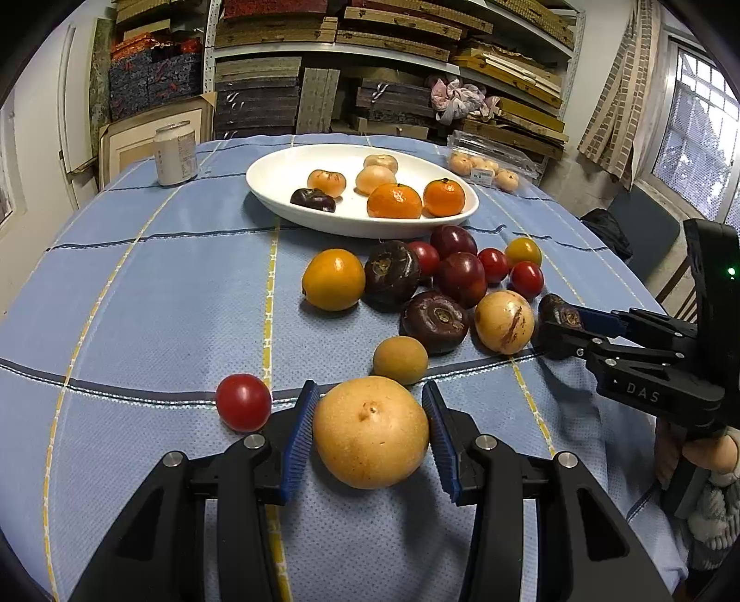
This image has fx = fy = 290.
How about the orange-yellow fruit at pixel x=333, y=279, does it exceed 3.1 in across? no
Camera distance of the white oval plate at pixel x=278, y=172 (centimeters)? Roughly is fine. about 30 cm
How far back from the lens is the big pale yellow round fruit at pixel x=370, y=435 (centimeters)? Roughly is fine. about 9 cm
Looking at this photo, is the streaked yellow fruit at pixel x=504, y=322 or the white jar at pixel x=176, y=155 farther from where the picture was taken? the white jar
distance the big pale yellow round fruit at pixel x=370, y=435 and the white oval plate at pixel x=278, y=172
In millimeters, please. about 320 mm
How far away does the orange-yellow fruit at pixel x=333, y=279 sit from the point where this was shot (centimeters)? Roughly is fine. about 16 cm
